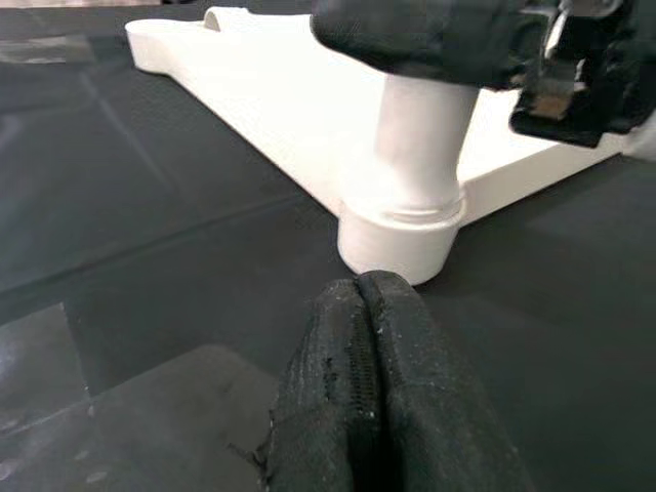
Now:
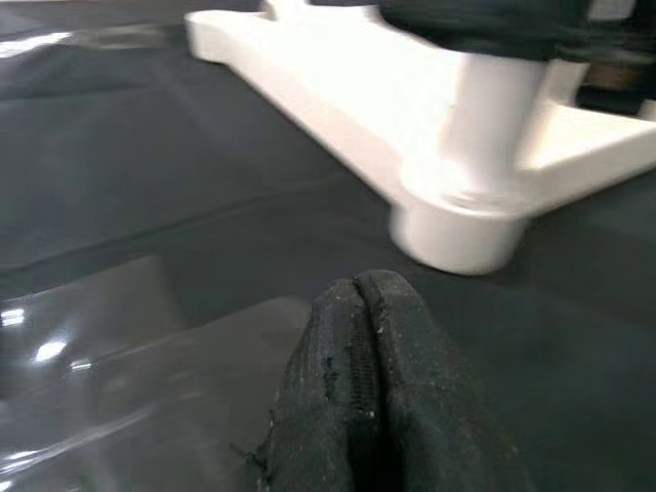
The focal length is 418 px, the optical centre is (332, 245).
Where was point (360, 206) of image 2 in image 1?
[306, 226]
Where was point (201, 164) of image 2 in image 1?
[133, 189]
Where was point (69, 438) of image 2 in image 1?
out of view
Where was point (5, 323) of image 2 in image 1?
out of view
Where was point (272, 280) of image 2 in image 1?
[209, 318]
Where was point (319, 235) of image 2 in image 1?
[262, 262]
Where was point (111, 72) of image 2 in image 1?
[34, 88]
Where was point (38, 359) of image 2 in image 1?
out of view
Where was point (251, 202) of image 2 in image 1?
[188, 229]
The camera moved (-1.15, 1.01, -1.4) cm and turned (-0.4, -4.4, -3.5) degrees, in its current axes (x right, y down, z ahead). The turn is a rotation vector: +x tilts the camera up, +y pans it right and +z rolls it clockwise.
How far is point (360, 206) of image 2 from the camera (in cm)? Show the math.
In image 1: (306, 226)
Lens distortion: small
Without the rotation = (306, 226) rotated by (0.4, 4.4, 3.5) degrees = (339, 223)
Disparity in x = 339 − 360 = -21 px
Pixels from centre = 339 − 332 = 7 px
Depth = (focal length × move right − pixels from centre × move ahead) / disparity = (418 × (-1.15) − 7 × (-1.4)) / (-21) = (-480.7 − (-9.8)) / (-21) = -470.9 / (-21) = 22.4 cm
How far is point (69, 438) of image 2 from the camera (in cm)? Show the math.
In image 1: out of view, so can't triangulate
Depth ≈ 12.9 cm
